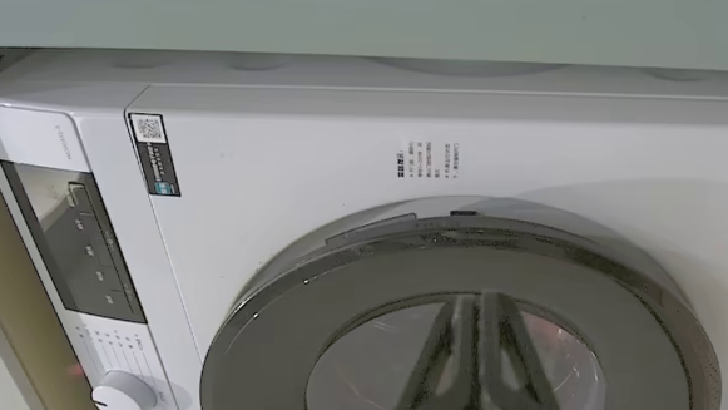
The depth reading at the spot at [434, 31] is 405 millimetres.
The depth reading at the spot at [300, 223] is 492 millimetres.
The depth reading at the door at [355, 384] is 605 millimetres.
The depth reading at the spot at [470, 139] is 435 millimetres.
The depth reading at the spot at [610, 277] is 441 millimetres.
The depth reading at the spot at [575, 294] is 465 millimetres.
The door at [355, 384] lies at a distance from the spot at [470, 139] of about 292 millimetres.
